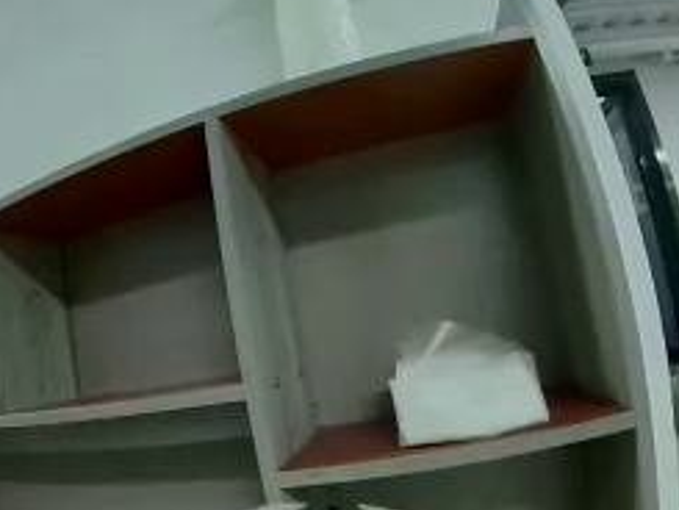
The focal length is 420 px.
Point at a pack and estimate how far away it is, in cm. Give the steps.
Position in the image: (466, 383)
Endpoints: (389, 392), (537, 367)
Apparent size = √((537 - 389)² + (392 - 367)²) = 150 px
Physical size ≈ 10.2 cm
Depth = focal length × physical size / apparent size = 420 × 10.2 / 150 = 28.6 cm
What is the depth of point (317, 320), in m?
0.411
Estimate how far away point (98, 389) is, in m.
0.462
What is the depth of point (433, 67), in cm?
28.2
